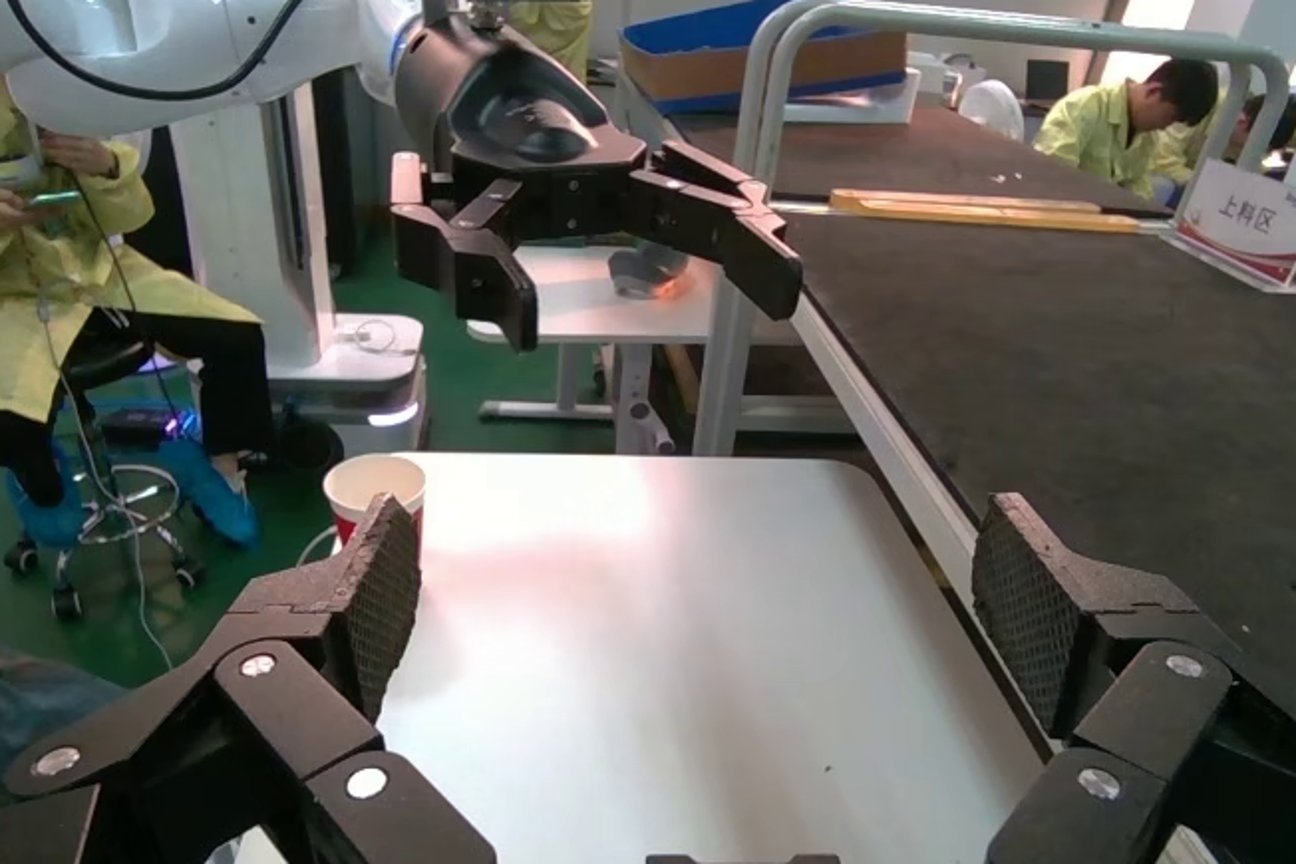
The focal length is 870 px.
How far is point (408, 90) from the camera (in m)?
0.386
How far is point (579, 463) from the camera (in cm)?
99.6
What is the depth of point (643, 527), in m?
0.900
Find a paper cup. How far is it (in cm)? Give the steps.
Position in the image: (352, 479)
Opposite edges: (328, 502), (424, 489)
Size in the image = √((424 − 328)² + (502 − 489)²) = 97 px
Actual size ≈ 8.4 cm
Depth = focal length × actual size ÷ size in the image = 870 × 8.4 ÷ 97 = 75.3 cm
